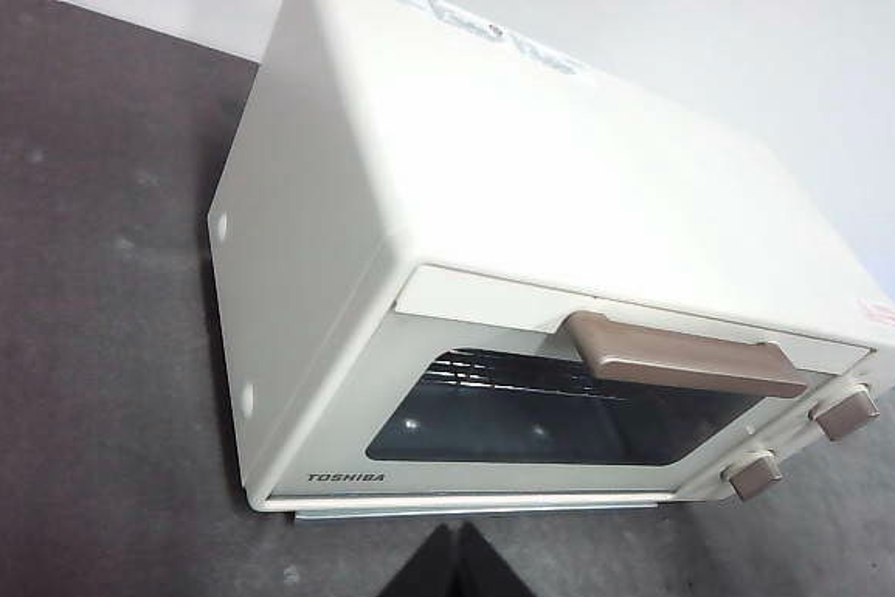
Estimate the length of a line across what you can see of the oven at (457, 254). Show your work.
Physical size: about 39.0 cm
Edge pixels: (212, 262), (843, 244)
Apparent size = sqrt((843 - 212)^2 + (262 - 244)^2) = 631 px
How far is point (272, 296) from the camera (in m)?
0.330
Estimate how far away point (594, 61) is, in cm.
69.8
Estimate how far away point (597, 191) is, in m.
0.322
